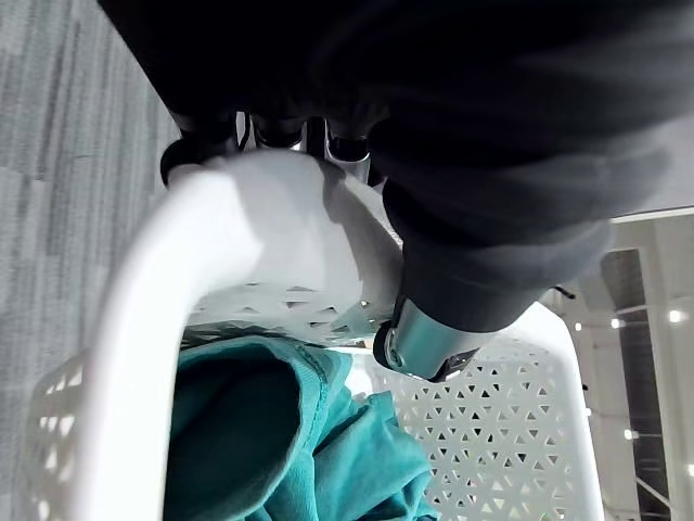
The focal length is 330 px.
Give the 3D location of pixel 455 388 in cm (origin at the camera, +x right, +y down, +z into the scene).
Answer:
(6.4, 7.4, 20.8)

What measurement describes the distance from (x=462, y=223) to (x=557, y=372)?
175 mm

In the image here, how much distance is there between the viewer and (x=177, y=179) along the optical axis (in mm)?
69

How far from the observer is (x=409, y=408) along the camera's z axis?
22.0 cm

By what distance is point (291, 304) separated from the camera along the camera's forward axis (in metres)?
0.086

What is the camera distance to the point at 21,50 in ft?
1.917

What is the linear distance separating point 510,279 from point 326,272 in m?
0.041

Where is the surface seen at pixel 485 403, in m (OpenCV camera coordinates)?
(0.080, 0.081, 0.203)

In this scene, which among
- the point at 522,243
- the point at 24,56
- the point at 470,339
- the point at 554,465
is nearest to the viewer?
the point at 522,243

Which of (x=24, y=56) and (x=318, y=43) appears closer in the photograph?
(x=318, y=43)

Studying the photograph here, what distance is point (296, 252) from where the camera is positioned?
2.98 inches

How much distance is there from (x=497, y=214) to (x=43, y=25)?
96.8cm

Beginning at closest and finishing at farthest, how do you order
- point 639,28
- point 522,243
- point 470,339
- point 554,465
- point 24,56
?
point 639,28 → point 522,243 → point 470,339 → point 554,465 → point 24,56

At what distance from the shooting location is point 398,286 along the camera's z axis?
3.53 inches

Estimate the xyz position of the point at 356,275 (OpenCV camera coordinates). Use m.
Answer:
(0.000, 0.001, 0.084)

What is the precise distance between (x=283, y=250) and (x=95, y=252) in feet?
2.651

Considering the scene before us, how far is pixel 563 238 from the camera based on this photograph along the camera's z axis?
0.061 metres

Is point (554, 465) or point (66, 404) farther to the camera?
point (554, 465)

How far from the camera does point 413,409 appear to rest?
0.219 meters

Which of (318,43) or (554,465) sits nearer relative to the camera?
(318,43)

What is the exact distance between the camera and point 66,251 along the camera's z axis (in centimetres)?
63.1

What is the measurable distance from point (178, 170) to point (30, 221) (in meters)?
0.744

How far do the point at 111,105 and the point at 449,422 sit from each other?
94.3 centimetres
